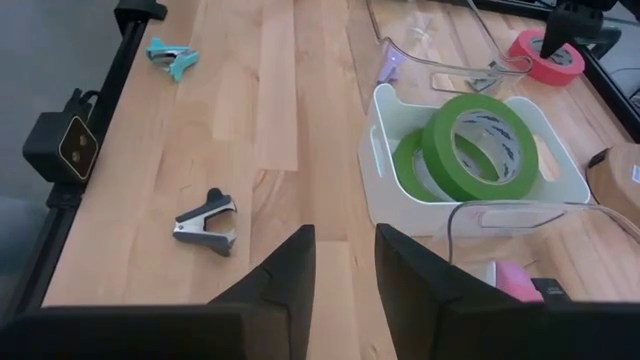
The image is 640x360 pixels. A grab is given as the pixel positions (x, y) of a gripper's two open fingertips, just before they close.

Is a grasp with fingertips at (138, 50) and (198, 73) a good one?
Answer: Yes

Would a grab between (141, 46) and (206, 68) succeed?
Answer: Yes

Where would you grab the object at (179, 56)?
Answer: [[139, 52], [201, 68]]

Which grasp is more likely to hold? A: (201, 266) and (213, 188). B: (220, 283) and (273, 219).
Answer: A

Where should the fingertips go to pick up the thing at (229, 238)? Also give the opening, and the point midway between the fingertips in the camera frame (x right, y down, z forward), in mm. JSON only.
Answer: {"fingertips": [[166, 227], [246, 239]], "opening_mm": 69, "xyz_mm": [-97, 45, 285]}

